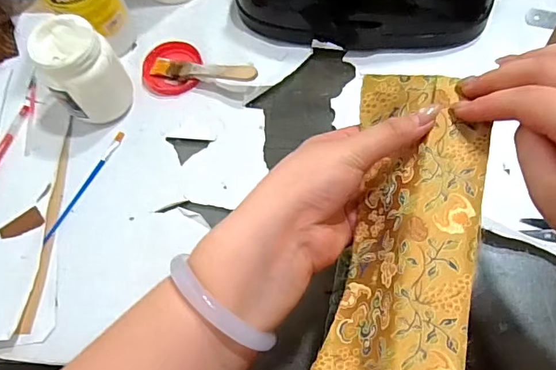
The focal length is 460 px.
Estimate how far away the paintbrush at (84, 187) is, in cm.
49.6
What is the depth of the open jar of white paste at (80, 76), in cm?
49.2
